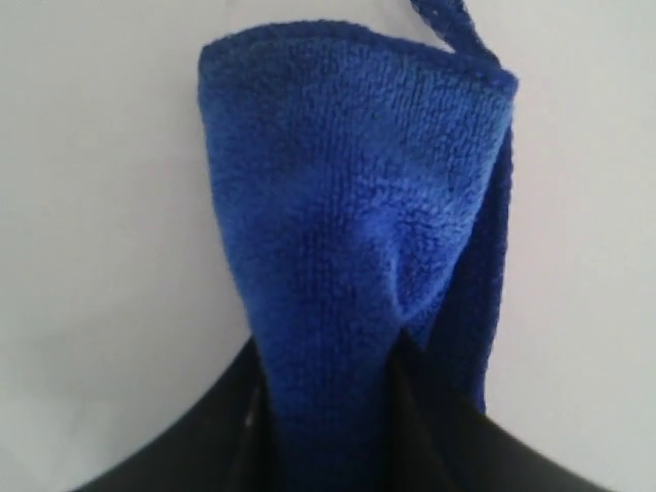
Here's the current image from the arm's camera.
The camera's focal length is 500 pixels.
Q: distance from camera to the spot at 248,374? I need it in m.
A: ~0.094 meters
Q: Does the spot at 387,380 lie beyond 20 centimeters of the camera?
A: no
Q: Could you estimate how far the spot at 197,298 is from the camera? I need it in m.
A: ~0.137 meters
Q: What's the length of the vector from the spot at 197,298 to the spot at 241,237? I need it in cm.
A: ~4.5 centimeters
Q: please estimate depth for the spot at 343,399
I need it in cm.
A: ~8.8 centimeters
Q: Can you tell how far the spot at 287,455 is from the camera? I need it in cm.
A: ~8.9 centimeters
